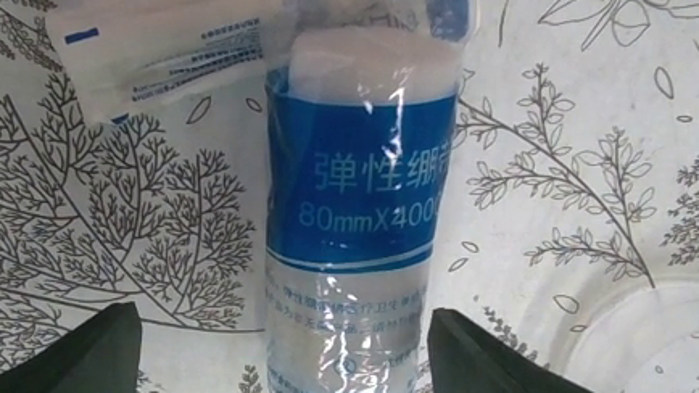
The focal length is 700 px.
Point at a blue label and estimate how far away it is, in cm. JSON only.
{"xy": [356, 155], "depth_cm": 12.0}
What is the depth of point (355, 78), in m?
0.114
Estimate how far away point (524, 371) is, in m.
0.106
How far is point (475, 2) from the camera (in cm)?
14.2
